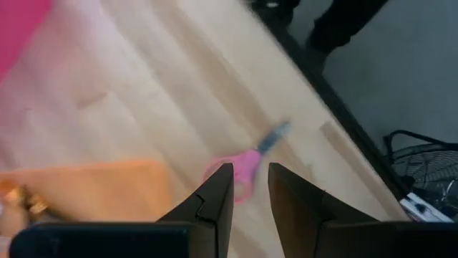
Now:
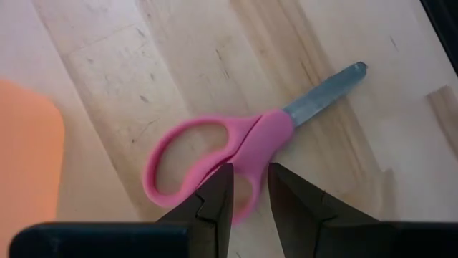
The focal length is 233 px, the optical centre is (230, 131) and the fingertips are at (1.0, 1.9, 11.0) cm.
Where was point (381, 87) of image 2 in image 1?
[299, 128]
